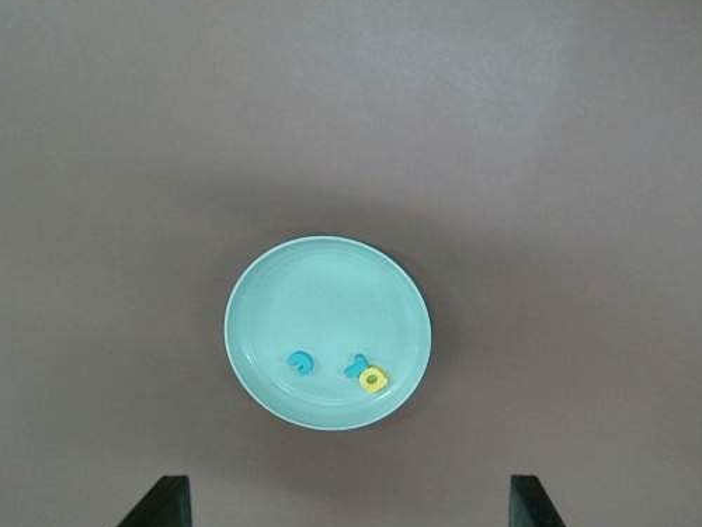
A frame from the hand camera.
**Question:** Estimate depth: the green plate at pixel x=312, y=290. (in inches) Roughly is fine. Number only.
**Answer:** 21

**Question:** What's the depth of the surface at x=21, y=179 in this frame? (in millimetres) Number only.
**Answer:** 537

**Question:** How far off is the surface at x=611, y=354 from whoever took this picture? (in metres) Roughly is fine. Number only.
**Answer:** 0.52

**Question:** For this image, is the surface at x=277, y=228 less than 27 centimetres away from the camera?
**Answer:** no

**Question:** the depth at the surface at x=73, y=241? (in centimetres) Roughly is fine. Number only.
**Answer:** 55

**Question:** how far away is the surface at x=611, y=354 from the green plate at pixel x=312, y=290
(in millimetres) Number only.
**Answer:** 304

